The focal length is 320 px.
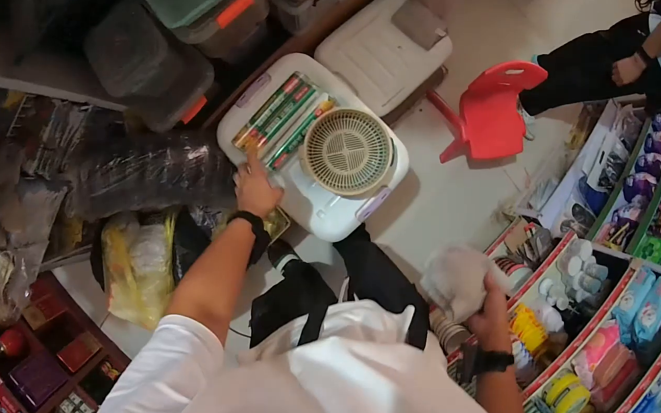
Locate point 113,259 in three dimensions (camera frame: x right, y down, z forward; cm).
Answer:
(-67.9, 16.6, 82.7)

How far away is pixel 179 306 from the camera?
344 mm

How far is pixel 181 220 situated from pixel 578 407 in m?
1.575

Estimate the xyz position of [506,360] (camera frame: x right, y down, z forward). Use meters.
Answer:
(0.303, 0.262, 0.441)

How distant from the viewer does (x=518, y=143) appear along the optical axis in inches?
41.67

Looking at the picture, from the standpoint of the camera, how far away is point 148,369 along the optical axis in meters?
0.240

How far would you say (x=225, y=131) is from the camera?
81.2cm

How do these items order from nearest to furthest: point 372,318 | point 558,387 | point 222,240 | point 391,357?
point 391,357 < point 222,240 < point 372,318 < point 558,387

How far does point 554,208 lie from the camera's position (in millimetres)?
1156

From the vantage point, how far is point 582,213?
1.088 m

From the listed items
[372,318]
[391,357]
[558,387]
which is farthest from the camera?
[558,387]

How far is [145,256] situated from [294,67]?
27.43 inches

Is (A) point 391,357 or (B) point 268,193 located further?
(B) point 268,193

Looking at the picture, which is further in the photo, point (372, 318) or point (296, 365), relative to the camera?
point (372, 318)

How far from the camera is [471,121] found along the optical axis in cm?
106.0

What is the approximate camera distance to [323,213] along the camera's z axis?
84.9cm

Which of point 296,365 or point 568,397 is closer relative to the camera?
point 296,365

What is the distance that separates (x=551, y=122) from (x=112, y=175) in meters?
1.905

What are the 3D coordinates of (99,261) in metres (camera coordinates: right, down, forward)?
(-0.864, 0.205, 0.959)

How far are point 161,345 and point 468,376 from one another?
0.457 metres

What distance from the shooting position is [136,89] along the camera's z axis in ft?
1.895

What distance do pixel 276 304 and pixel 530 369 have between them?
35.95 inches

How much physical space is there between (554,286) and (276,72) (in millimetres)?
1146
